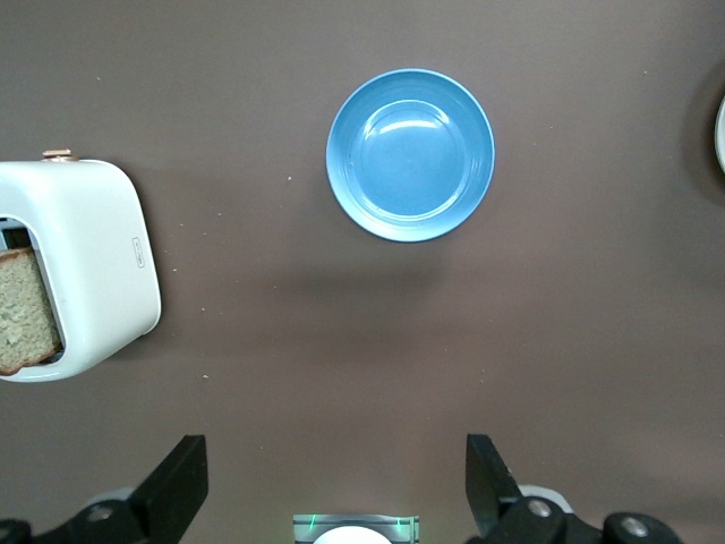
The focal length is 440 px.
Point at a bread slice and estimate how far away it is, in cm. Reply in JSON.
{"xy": [28, 331], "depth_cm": 41.9}
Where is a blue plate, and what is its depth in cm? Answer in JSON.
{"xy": [411, 153], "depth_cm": 53.5}
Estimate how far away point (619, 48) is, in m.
0.504
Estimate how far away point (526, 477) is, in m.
0.648
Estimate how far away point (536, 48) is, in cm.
50.7
